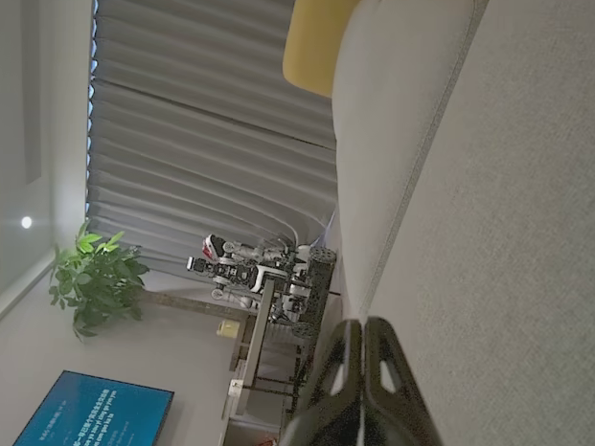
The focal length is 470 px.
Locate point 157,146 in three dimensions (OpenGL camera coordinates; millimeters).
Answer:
(-1146, 621, -4186)

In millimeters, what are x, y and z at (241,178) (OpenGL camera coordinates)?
(-466, 373, -4261)

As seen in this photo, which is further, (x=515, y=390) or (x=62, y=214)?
(x=62, y=214)

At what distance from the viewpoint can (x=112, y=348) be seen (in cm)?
362.8

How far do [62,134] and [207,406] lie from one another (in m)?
2.378

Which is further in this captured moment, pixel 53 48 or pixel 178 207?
pixel 178 207

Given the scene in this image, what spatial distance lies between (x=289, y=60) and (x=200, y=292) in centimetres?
222.4

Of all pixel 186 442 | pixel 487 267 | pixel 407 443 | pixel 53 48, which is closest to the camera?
pixel 407 443

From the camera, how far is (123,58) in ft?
12.727

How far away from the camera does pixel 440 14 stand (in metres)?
0.733

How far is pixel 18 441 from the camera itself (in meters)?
2.796

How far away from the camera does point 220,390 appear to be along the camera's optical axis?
11.192ft

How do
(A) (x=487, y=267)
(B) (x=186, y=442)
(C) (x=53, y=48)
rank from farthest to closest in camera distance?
1. (C) (x=53, y=48)
2. (B) (x=186, y=442)
3. (A) (x=487, y=267)

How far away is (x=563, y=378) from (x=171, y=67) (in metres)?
4.069

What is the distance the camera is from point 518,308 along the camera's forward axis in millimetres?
236

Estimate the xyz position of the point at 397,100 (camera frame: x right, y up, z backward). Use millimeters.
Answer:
(178, 217, -849)

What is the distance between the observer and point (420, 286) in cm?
38.0

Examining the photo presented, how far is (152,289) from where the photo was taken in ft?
14.200

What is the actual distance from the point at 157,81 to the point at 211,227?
1.297m

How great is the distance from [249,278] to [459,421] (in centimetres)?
309.4

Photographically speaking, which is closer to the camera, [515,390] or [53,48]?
[515,390]

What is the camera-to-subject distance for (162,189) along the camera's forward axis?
4.347m

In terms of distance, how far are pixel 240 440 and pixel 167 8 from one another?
3061mm
